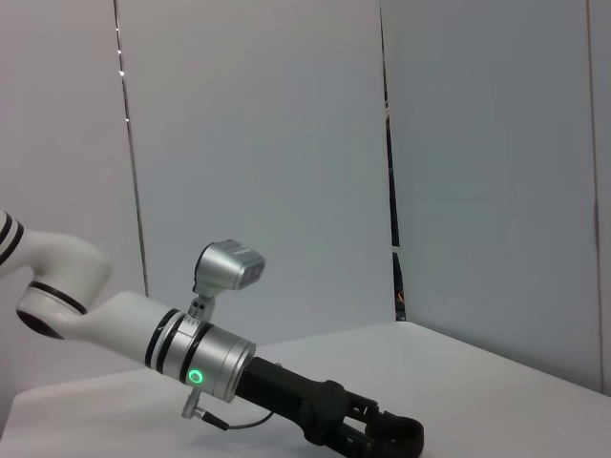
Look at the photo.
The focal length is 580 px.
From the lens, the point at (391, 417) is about 50.1 cm away.
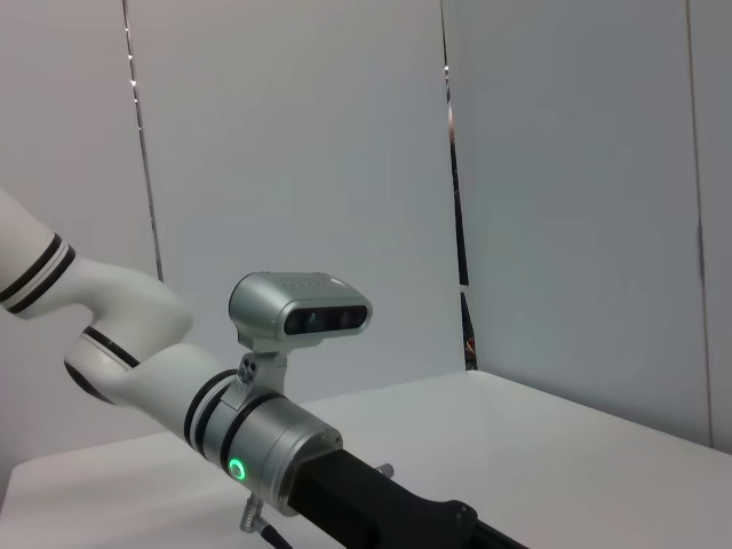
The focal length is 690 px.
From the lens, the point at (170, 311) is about 50.0 cm away.
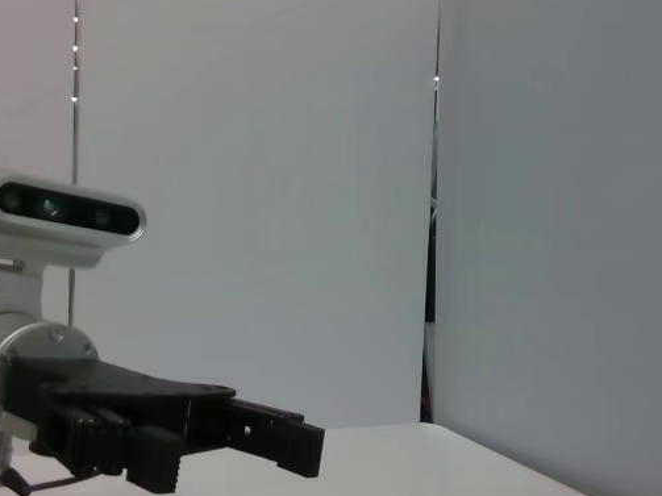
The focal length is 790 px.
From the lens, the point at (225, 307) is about 84.7 cm away.
